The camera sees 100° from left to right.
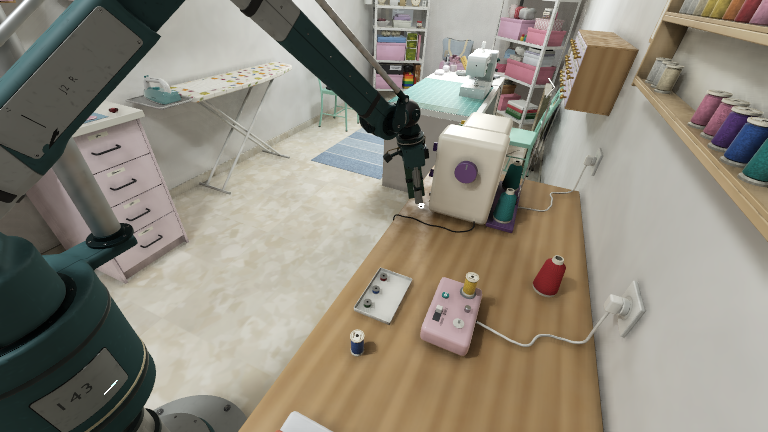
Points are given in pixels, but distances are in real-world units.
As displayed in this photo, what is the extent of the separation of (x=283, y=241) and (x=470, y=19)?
4.099 meters

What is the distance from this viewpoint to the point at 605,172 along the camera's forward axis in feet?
3.546

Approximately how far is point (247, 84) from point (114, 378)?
2.297 m

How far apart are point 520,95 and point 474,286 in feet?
13.911

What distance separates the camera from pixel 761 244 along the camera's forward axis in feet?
1.269

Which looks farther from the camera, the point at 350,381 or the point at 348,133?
the point at 348,133

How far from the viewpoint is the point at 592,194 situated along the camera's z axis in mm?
1156

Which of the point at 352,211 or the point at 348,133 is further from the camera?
the point at 348,133

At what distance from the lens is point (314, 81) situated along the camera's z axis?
150.61 inches

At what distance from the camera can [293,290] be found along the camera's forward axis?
1.849 metres

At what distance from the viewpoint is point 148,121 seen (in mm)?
2247

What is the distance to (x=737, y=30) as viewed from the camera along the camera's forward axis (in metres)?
0.445

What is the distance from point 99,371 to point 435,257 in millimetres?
818

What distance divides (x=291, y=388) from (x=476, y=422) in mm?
367

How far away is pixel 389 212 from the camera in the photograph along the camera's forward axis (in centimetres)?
252.8

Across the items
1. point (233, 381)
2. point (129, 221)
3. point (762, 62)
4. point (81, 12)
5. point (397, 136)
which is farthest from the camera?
point (129, 221)

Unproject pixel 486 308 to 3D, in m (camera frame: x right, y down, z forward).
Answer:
(0.265, 0.239, 0.831)

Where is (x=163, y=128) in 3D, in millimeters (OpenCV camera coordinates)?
(-1616, -641, 2354)

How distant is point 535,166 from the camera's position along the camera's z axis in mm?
3313

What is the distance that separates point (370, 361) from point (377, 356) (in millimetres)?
19

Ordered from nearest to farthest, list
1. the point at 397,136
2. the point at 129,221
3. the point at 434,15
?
the point at 397,136, the point at 129,221, the point at 434,15

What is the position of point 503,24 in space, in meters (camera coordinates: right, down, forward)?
(1.485, -2.380, 3.991)

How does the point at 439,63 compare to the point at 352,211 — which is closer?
the point at 352,211
